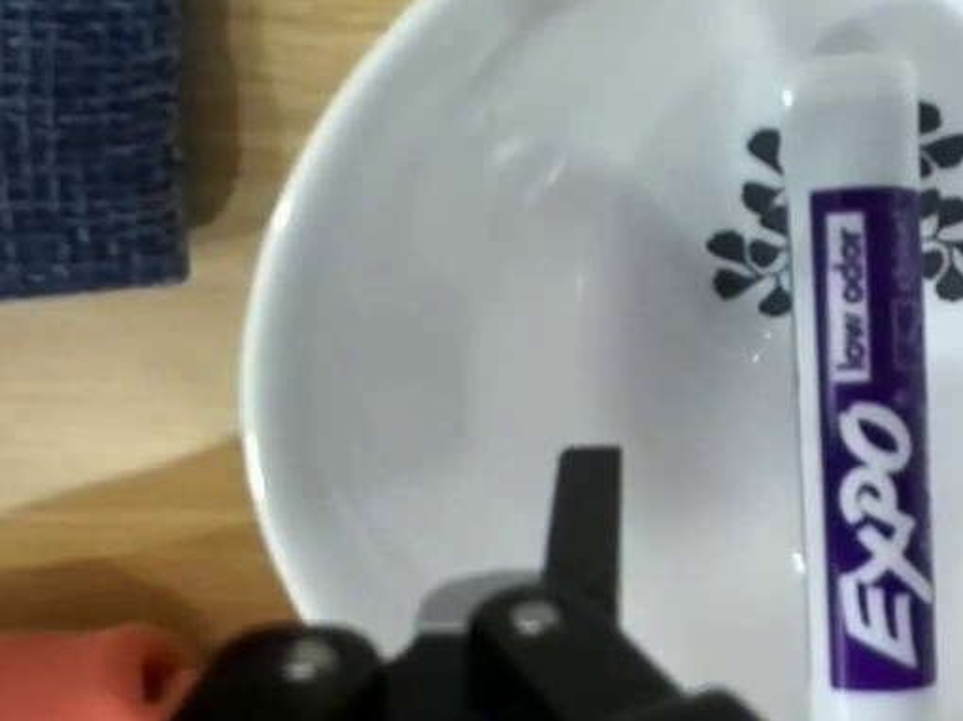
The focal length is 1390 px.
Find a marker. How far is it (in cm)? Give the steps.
Location: (848, 104)
Endpoints: (801, 440), (926, 435)
Apparent size = √((926 - 801)² + (440 - 435)²) = 125 px
True size ≈ 1.6 cm
Depth = focal length · true size / apparent size = 1390 · 1.6 / 125 = 17.8 cm
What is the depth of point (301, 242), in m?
0.147
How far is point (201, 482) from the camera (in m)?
0.233
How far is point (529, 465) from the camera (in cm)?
20.3
